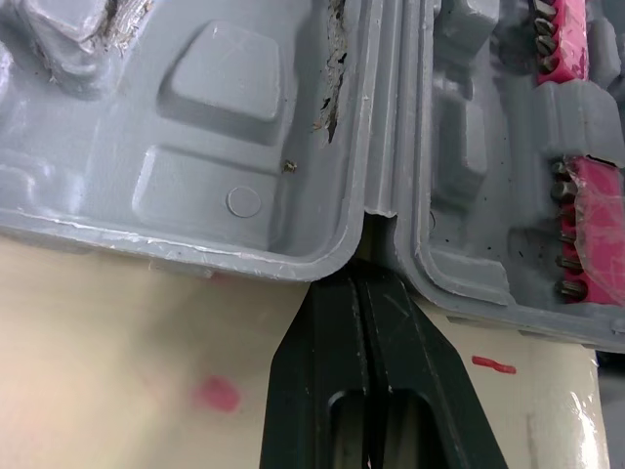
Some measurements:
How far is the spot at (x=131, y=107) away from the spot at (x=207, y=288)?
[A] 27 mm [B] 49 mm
B
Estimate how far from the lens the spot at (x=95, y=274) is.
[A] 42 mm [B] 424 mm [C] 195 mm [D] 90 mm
D
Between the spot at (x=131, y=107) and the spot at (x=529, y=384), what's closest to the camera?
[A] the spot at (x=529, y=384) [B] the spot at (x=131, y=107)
B
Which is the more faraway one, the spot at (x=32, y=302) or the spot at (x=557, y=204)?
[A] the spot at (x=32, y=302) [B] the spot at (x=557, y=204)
B
